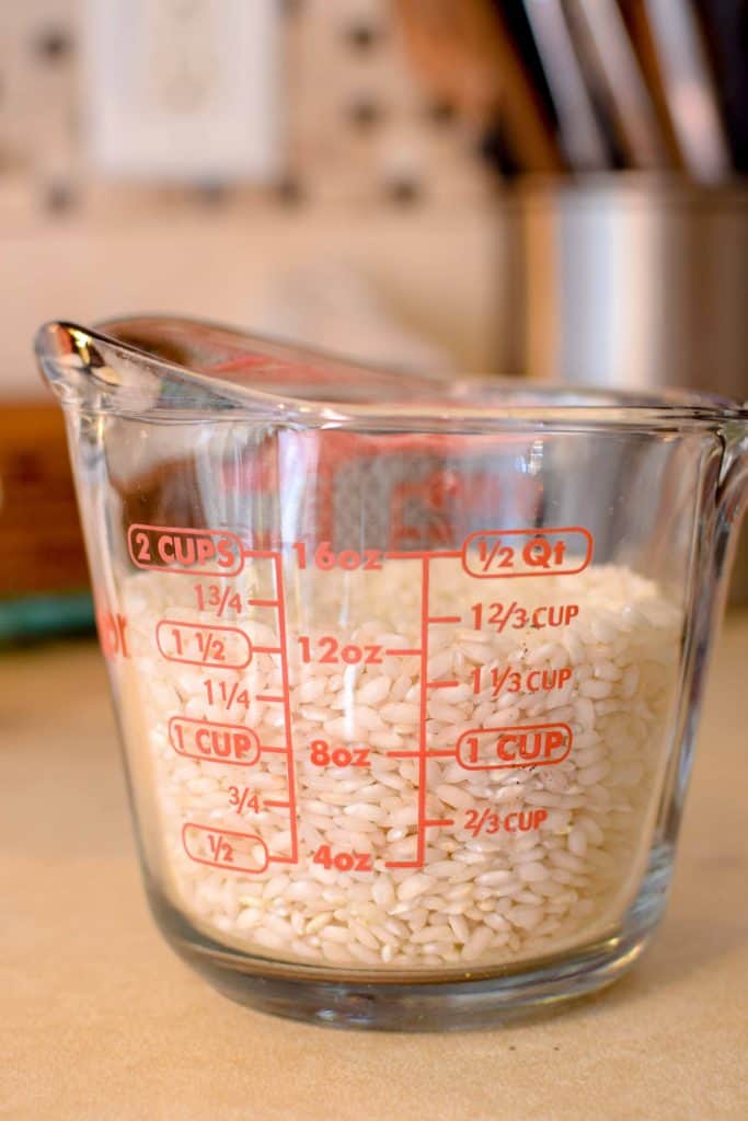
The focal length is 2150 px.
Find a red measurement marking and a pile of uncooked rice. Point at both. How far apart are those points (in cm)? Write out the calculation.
Red measurement marking: at (287, 704), depth ≈ 37.0 cm
Pile of uncooked rice: at (380, 797), depth ≈ 36.8 cm
Gap in the image plane ≈ 2.3 cm
Depth gap = 37.0 − 36.8 = 0.2 cm
Straight-line distance = √(gap in the image plane² + depth gap²) = √(2.3² + 0.2²) = 2.3 cm
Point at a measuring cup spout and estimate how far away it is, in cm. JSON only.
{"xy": [129, 370], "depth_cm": 37.5}
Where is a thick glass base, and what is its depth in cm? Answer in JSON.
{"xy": [422, 990], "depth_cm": 37.1}
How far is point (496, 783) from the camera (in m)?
0.372
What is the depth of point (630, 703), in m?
0.381
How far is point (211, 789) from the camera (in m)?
0.381
